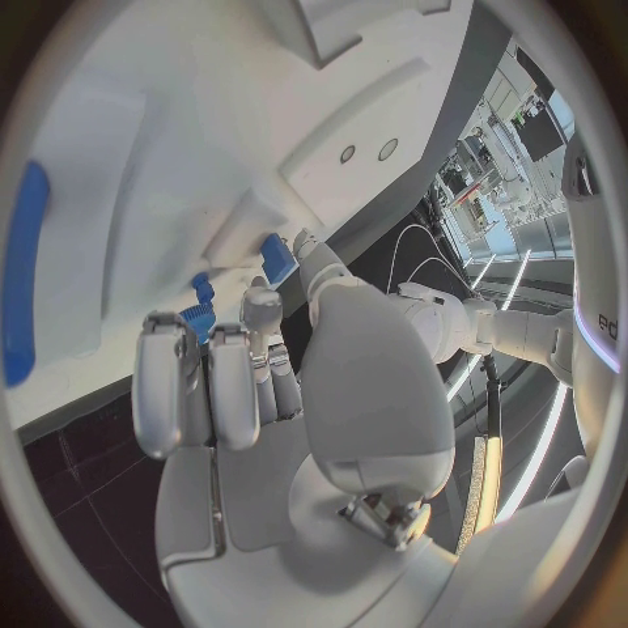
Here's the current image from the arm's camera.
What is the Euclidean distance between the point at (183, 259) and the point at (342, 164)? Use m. 0.115 metres.
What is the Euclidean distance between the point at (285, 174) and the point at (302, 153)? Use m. 0.014 metres.
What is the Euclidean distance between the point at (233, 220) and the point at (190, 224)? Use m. 0.026 metres.
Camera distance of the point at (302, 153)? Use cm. 8.3 centimetres.
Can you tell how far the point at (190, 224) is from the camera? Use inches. 3.0 inches.
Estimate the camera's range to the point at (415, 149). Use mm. 141 millimetres.
